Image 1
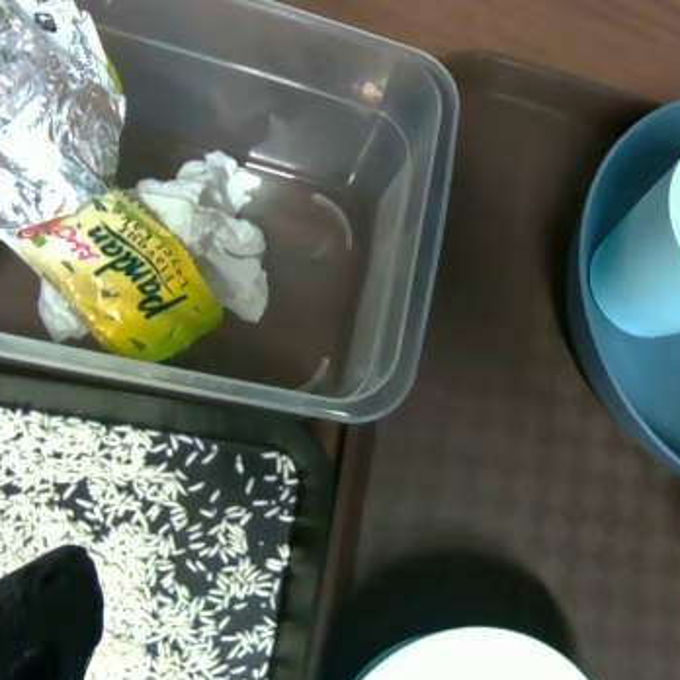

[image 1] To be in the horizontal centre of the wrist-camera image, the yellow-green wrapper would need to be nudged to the right.
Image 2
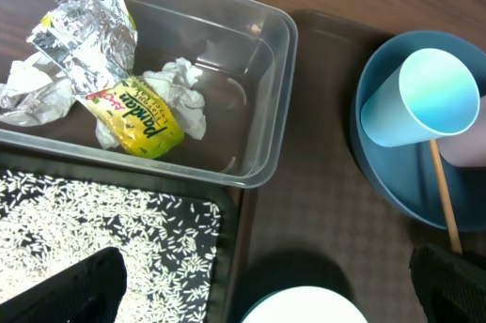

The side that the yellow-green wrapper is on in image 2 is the left.
